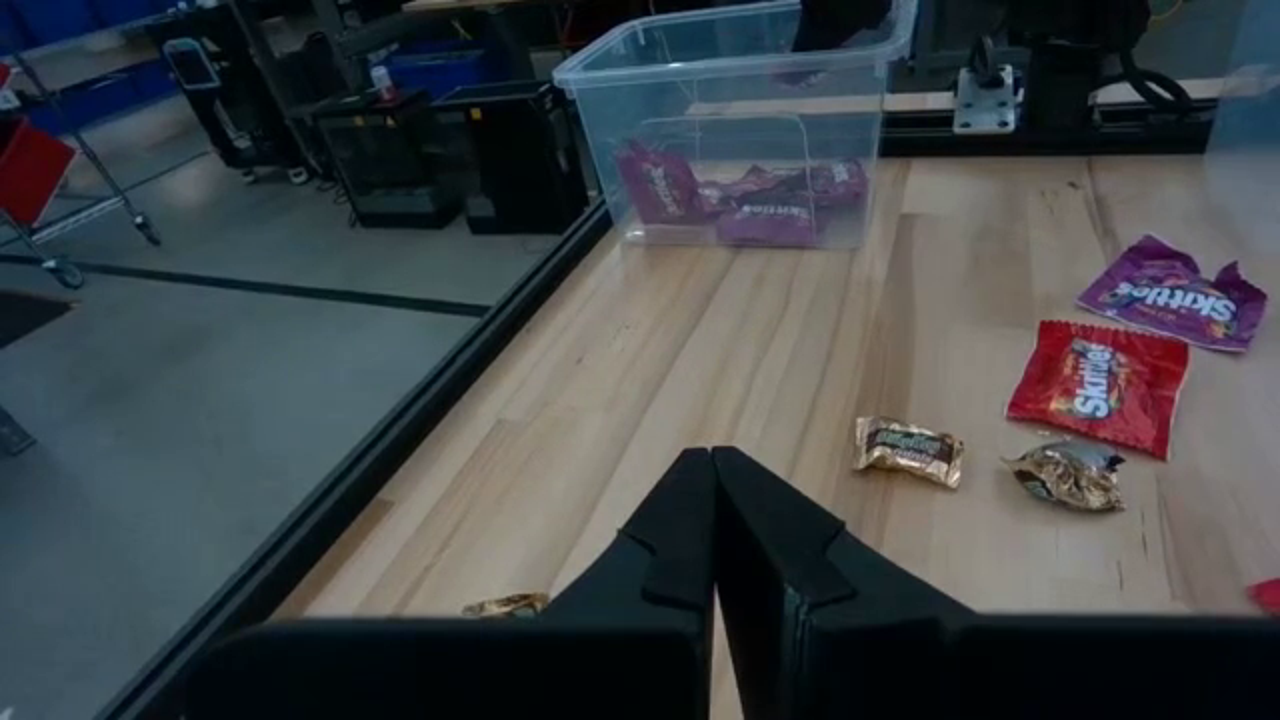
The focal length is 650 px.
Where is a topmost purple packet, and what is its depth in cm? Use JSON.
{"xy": [1153, 293], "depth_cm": 38.8}
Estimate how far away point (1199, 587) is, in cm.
25.5
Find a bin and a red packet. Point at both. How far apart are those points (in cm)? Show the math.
Bin: at (731, 121), depth: about 46.5 cm
Red packet: at (1105, 373), depth: about 33.6 cm
Gap across the image: about 25.4 cm
Depth gap = 46.5 - 33.6 = 12.9 cm
Total distance = sqrt(gap across the image^2 + depth gap^2) = sqrt(25.4^2 + 12.9^2) = 28.5 cm
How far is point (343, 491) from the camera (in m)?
0.363
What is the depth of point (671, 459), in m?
0.359
